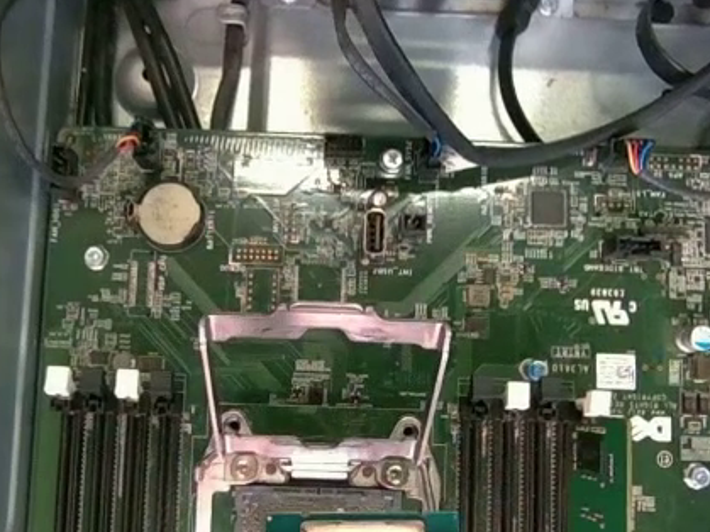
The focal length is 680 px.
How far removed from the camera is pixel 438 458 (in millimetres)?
208

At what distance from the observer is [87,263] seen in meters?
0.212

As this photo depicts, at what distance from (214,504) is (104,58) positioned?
159mm

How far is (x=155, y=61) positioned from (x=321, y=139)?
0.217ft

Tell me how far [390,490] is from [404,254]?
0.244ft

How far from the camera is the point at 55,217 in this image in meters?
0.215

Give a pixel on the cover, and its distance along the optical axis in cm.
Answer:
(322, 322), 15.9 cm

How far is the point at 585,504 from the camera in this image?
0.195m

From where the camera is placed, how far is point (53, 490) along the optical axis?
19.7 cm

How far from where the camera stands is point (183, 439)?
20.4 cm

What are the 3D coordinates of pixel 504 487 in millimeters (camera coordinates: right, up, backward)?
(46, -68, -205)

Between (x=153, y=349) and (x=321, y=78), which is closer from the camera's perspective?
(x=153, y=349)

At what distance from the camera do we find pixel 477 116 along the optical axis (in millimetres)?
245

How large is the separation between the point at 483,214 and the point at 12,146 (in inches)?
5.75

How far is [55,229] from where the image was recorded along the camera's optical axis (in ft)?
0.703

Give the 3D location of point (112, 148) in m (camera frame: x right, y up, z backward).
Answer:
(-0.072, 0.035, -0.199)

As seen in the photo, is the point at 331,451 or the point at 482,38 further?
the point at 482,38

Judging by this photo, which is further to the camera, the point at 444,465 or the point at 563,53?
the point at 563,53
